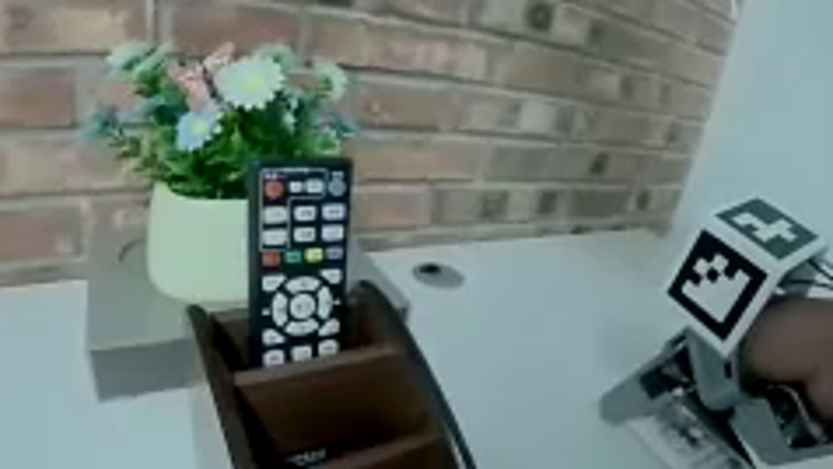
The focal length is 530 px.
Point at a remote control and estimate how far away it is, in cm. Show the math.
Pixel: (299, 201)
Edge pixels: (253, 262), (348, 262)
Span in the image = 348 - 253 = 95 px
True span ≈ 4.6 cm
Depth = focal length × true span / span in the image = 530 × 4.6 / 95 = 25.7 cm
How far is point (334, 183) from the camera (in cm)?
24.3
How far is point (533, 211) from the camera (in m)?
0.733
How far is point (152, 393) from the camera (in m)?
0.338
